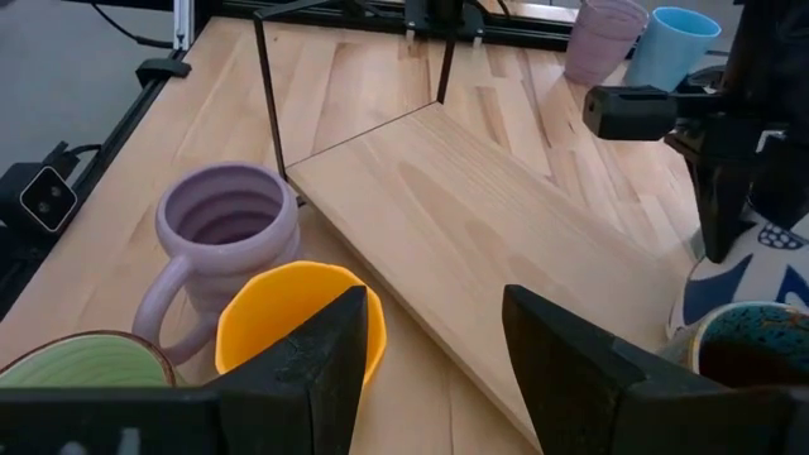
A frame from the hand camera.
left or right from the gripper to the orange mug near (282, 297): Left
gripper line to the teal mug near (742, 346), vertical (wrist cam): 0.069 m down
TCP lateral offset to the teal mug near (742, 346): 0.157 m to the right
the teal mug near (742, 346) along-axis distance ahead of gripper: 0.071 m
